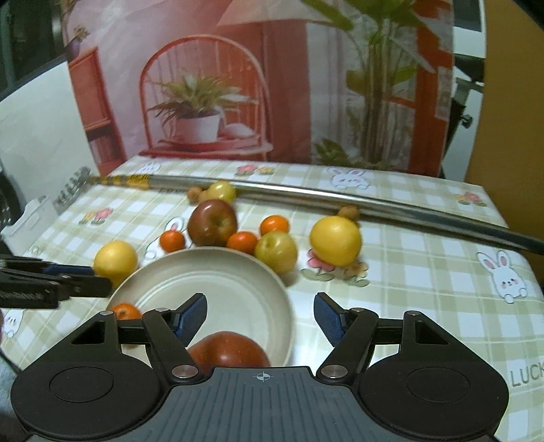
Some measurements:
Say the depth of the surface at 57,328.
A) 0.243 m
B) 1.143 m
C) 0.527 m
A)
How far apart, point to point, are the surface at 57,328 and the surface at 252,417?
A) 0.220 m
B) 0.140 m
C) 0.347 m
C)
Determine whether the surface at 222,244 is positioned at a distance of less than 0.6 m from the camera.
A) No
B) Yes
B)
What is the depth value of the surface at 292,21?
A) 0.452 m
B) 0.241 m
C) 0.128 m
A)
Looking at this photo, what's the depth of the surface at 166,242?
A) 0.684 m
B) 0.316 m
C) 1.480 m
B)
Which is the more distant of the surface at 152,87 and the surface at 142,147?
A) the surface at 142,147
B) the surface at 152,87
A)
